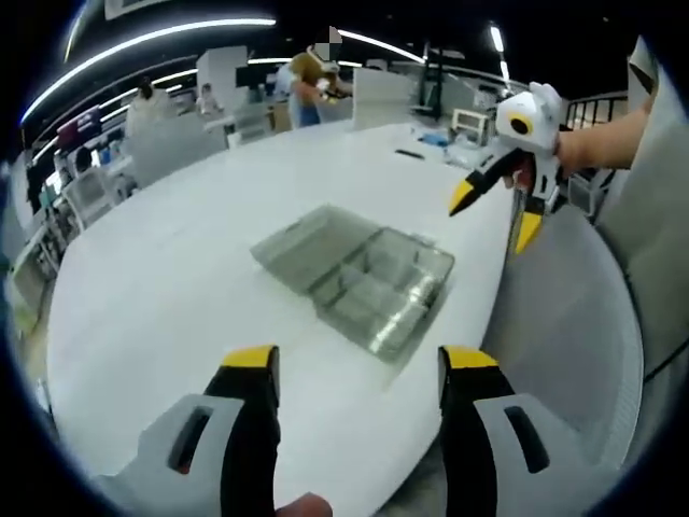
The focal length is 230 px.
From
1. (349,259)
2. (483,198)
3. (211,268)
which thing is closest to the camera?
(349,259)

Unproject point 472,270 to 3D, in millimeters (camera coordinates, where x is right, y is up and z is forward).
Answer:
(189, -33, 334)

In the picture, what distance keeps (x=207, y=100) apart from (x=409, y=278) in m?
3.775

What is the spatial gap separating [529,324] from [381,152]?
74.6 cm

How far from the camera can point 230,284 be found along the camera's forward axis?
302 millimetres

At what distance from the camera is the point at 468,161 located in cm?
72.9

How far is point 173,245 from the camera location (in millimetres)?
366

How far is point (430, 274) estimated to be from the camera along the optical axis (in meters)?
0.323

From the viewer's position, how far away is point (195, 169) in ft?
2.427

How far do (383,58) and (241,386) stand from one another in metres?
5.573

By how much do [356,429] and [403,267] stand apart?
23.2 cm

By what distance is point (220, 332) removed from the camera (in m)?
0.240

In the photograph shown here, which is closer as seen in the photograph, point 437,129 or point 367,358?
point 367,358

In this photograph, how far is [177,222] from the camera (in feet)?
1.422

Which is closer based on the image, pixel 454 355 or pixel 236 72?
pixel 454 355

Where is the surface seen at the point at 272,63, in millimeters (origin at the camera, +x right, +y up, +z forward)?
(-1406, 3206, 2740)

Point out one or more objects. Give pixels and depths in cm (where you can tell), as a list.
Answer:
- white table (162,281): 29.1 cm
- clear plastic box (356,275)
- person (305,86)

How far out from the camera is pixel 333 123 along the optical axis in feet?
4.432
